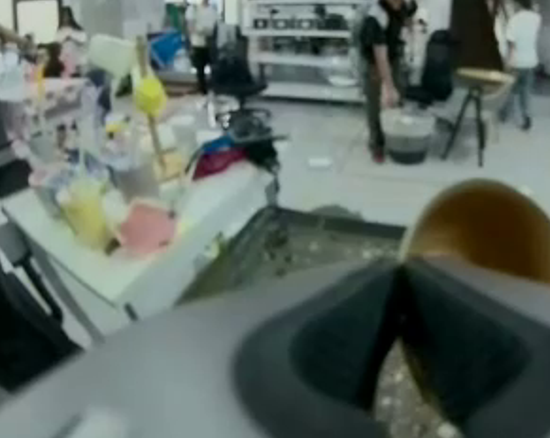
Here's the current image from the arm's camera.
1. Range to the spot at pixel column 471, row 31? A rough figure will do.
Roughly 269 centimetres.
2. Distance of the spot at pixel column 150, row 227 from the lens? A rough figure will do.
Somewhere near 57 centimetres.
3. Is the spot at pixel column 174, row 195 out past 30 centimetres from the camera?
Yes.
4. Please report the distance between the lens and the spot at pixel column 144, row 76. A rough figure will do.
63 centimetres, roughly.
